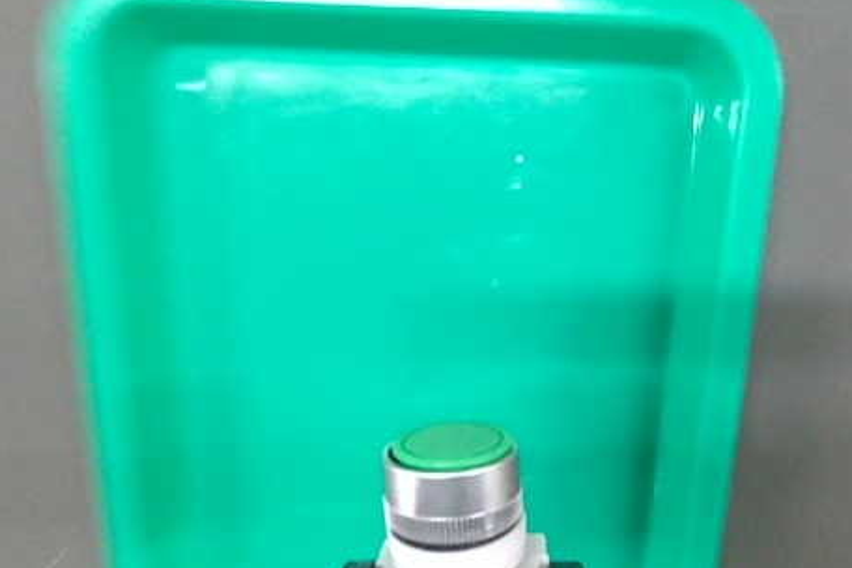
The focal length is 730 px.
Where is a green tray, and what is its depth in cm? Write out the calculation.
Position in the image: (378, 204)
Endpoints: (78, 320), (748, 346)
Apparent span = sqrt((748 - 78)**2 + (346 - 320)**2) = 671 px
Real span ~ 26.4 cm
Depth = focal length * real span / apparent span = 730 * 26.4 / 671 = 28.7 cm
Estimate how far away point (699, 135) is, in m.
0.282
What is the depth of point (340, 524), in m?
0.338
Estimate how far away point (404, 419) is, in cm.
32.2
